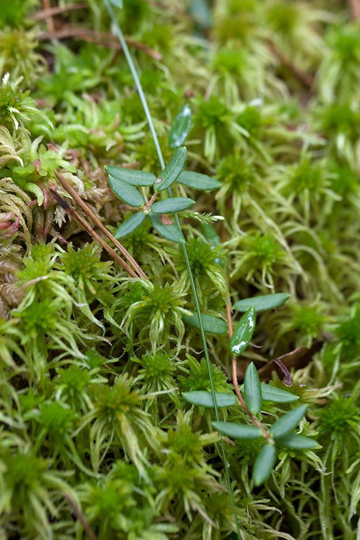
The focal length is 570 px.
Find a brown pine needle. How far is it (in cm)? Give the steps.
Location: (99, 224)
Endpoints: (54, 169), (147, 278)
Apparent size = sqrt((147 - 54)**2 + (278 - 169)**2) = 143 px
Physical size ~ 2.1 cm
Depth = focal length * physical size / apparent size = 570 * 2.1 / 143 = 8.4 cm
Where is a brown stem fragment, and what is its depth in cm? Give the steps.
Location: (237, 385)
Endpoints: (226, 306), (268, 441)
Apparent size = sqrt((268 - 226)**2 + (441 - 306)**2) = 141 px
Physical size ~ 2.0 cm
Depth = focal length * physical size / apparent size = 570 * 2.0 / 141 = 8.1 cm
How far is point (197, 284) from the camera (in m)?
0.087
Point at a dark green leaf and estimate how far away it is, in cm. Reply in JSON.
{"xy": [275, 394], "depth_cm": 8.0}
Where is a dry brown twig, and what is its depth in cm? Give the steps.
Location: (95, 38)
Endpoints: (40, 32), (161, 55)
Apparent size = sqrt((161 - 40)**2 + (55 - 32)**2) = 123 px
Physical size ~ 2.4 cm
Depth = focal length * physical size / apparent size = 570 * 2.4 / 123 = 11.1 cm
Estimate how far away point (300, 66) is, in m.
0.128
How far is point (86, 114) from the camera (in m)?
0.098
